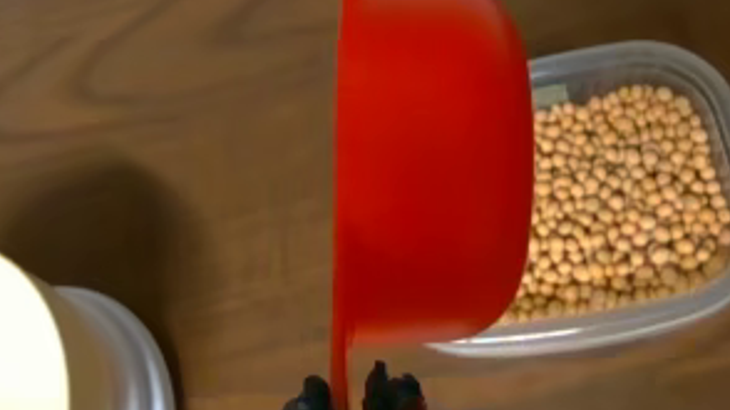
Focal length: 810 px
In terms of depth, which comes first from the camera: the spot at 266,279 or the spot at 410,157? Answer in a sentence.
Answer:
It looks like the spot at 410,157 is nearer.
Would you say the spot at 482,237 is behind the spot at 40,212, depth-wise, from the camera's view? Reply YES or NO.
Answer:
NO
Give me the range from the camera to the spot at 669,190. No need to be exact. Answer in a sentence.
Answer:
It's roughly 341 millimetres from the lens.
